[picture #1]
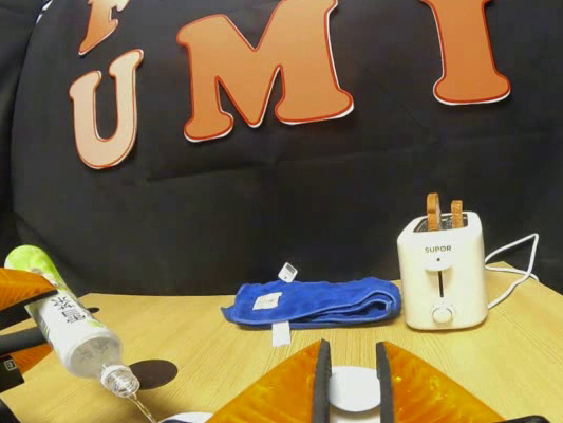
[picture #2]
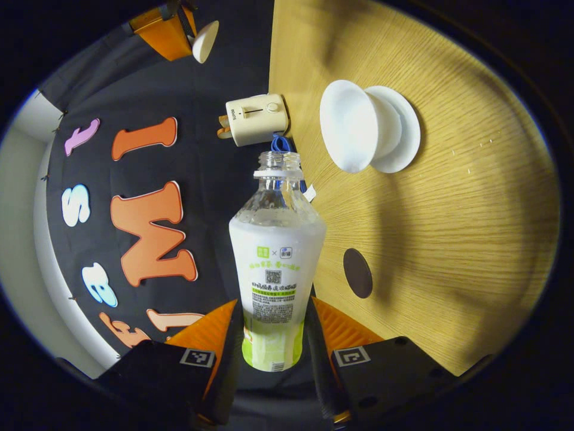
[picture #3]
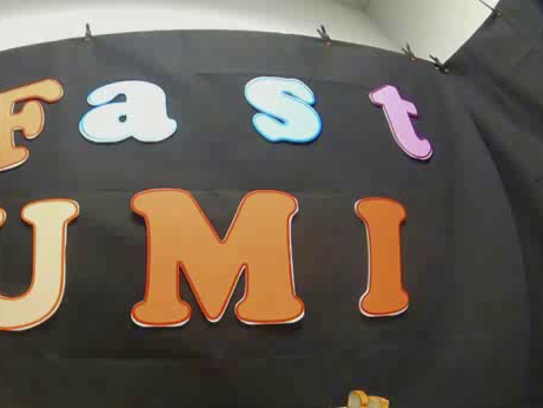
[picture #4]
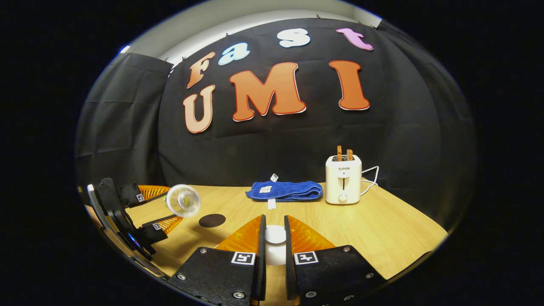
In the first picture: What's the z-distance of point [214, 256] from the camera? 0.700m
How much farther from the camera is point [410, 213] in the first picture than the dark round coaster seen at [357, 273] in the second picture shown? 0.308m
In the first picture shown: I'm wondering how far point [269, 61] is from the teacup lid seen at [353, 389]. 0.632m
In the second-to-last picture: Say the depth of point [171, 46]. 0.832m
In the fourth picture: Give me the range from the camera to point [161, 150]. 0.824m
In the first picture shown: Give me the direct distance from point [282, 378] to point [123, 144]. 0.758m
